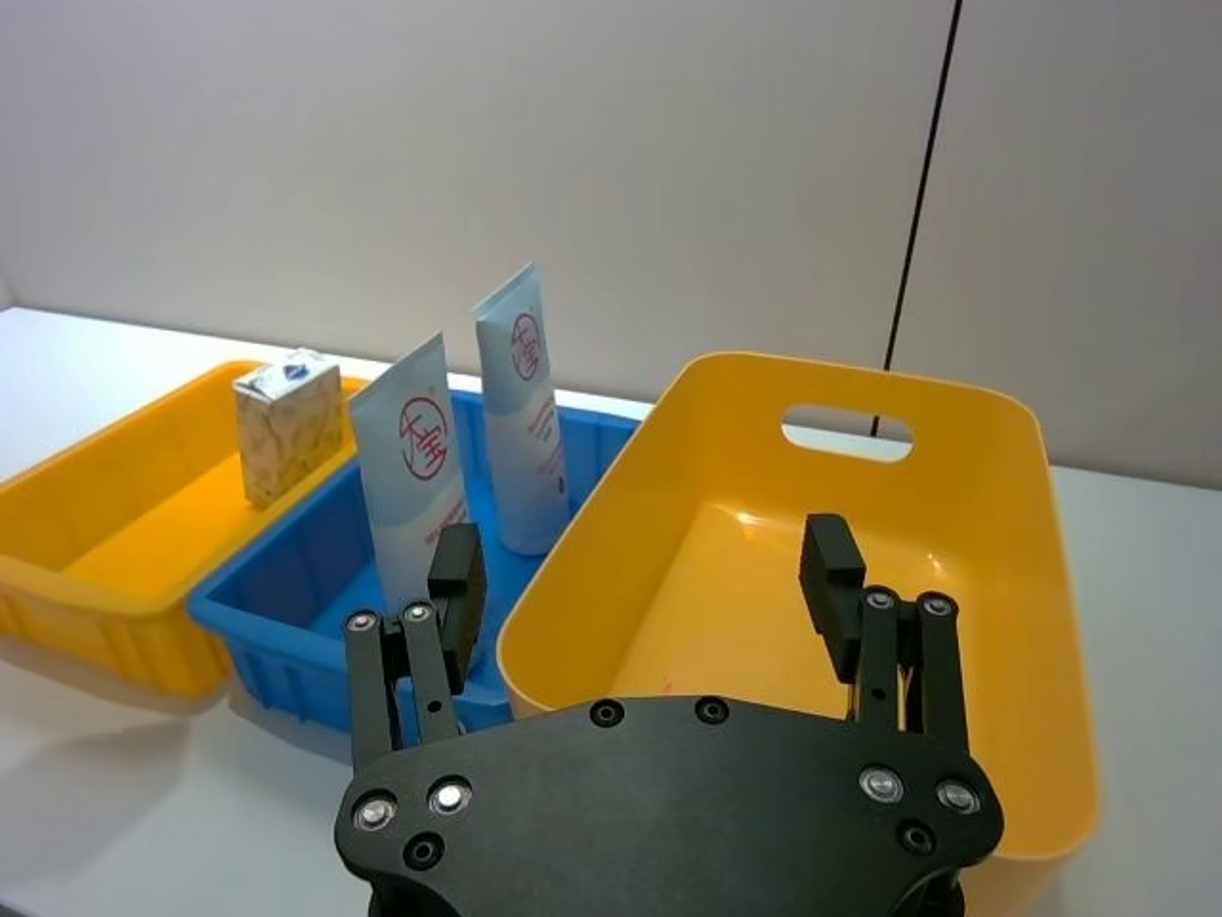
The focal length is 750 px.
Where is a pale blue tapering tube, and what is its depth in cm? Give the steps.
Pixel: (520, 402)
Edge pixels: (485, 421), (555, 412)
Size in the image = √((555 − 485)² + (421 − 412)²) = 71 px
Physical size ≈ 4.1 cm
Depth = focal length × physical size / size in the image = 750 × 4.1 / 71 = 43.3 cm
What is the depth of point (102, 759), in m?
0.359
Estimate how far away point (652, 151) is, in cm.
52.6
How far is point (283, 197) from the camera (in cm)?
65.6
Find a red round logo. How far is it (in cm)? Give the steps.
Pixel: (424, 436)
Edge pixels: (423, 400), (423, 480)
Size in the image = 480 − 400 = 80 px
Physical size ≈ 3.5 cm
Depth = focal length × physical size / size in the image = 750 × 3.5 / 80 = 32.8 cm
